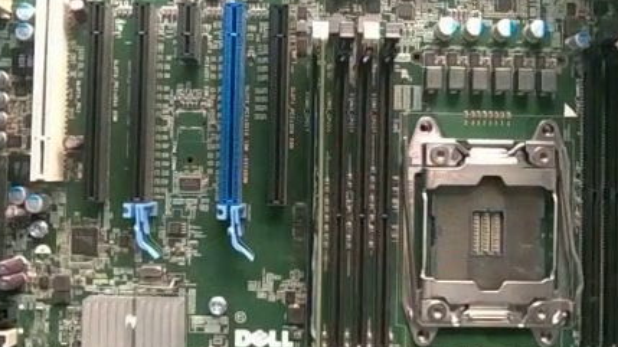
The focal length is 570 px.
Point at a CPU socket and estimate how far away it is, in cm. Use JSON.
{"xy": [483, 223], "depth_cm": 25.7}
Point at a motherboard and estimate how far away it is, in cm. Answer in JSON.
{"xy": [372, 140], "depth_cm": 26.0}
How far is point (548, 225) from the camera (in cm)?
25.8
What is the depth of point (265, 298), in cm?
25.9
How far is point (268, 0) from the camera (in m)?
0.263
